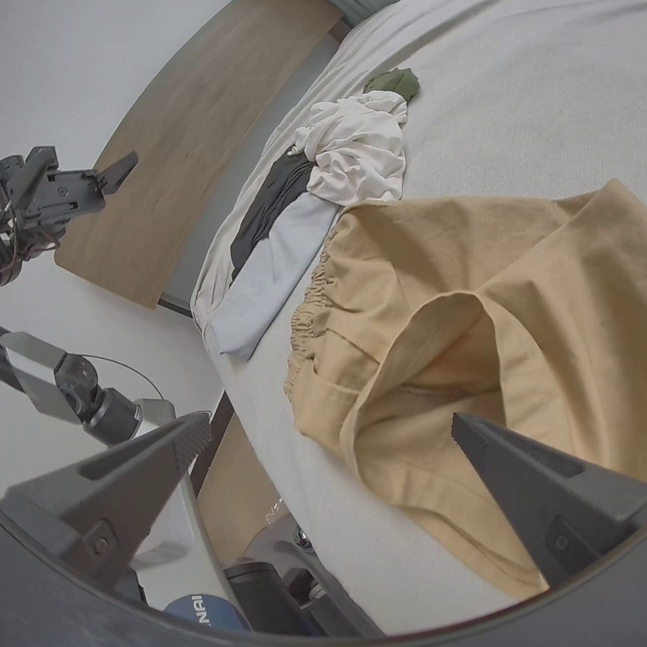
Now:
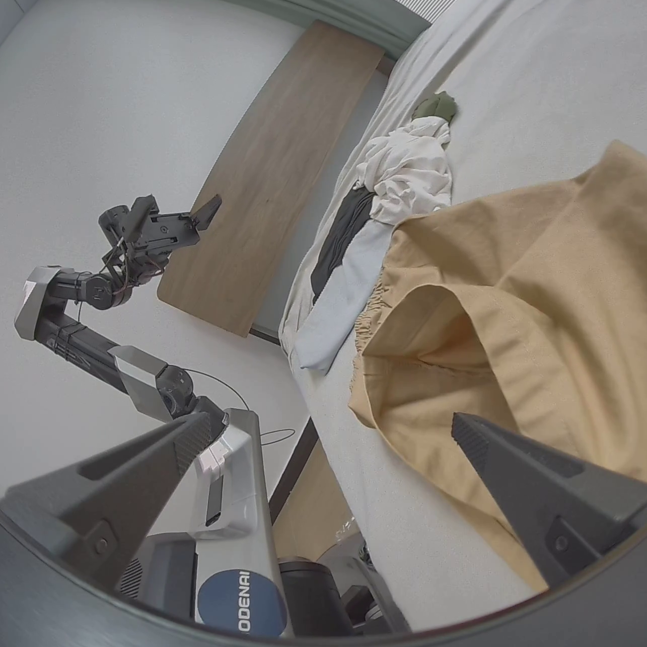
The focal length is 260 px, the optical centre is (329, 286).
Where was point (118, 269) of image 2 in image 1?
[5, 238]
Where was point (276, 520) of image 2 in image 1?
[197, 497]
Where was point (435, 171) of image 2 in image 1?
[390, 151]
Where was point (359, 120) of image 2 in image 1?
[300, 81]
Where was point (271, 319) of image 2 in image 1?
[182, 289]
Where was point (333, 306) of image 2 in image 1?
[256, 284]
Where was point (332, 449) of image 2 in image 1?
[260, 445]
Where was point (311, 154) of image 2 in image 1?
[243, 109]
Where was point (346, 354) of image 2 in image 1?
[272, 342]
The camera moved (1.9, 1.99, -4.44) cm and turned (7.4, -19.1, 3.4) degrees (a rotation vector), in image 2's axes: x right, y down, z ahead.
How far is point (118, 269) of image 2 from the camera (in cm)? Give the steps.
Match in image 1: (5, 238)
Lens distortion: too large to triangulate
Depth by eye ~ 33.1 cm
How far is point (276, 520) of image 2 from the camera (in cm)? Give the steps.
Match in image 1: (197, 497)
Lens distortion: too large to triangulate
Depth by eye ~ 119.1 cm
